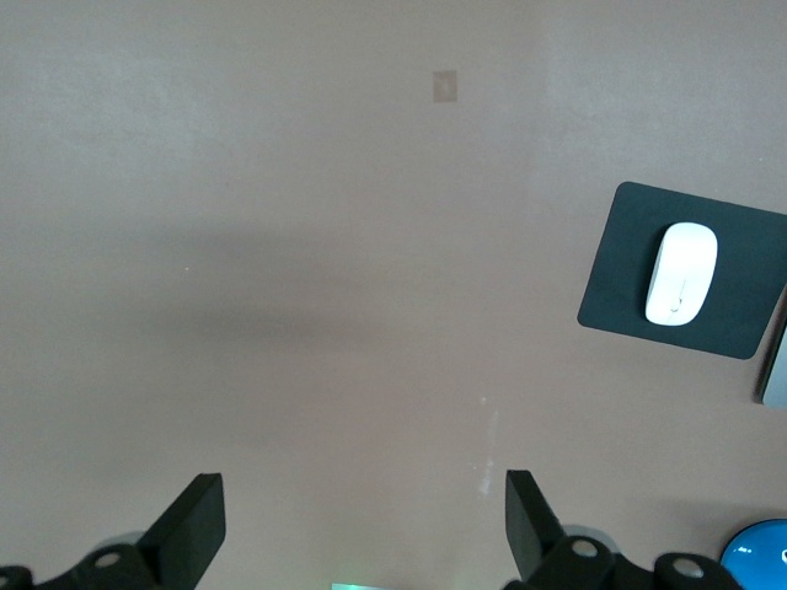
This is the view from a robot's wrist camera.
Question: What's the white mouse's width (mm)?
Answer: Looks like 60 mm.

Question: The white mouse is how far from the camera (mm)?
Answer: Maybe 491 mm.

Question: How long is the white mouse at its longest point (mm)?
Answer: 109 mm end to end.

